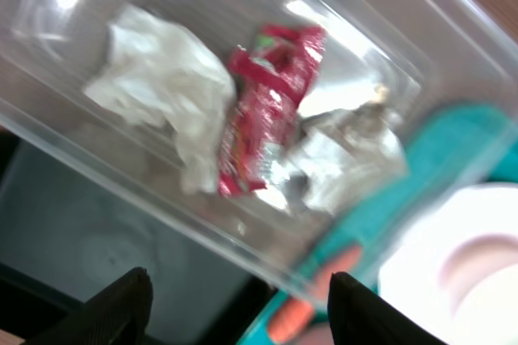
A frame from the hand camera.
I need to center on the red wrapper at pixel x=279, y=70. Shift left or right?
right

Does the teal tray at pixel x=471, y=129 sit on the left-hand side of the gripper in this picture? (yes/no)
no

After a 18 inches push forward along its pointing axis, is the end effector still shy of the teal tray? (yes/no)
no

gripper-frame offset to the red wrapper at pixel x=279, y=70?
right: 1.1 inches, then up: 1.6 inches, then forward: 6.2 inches

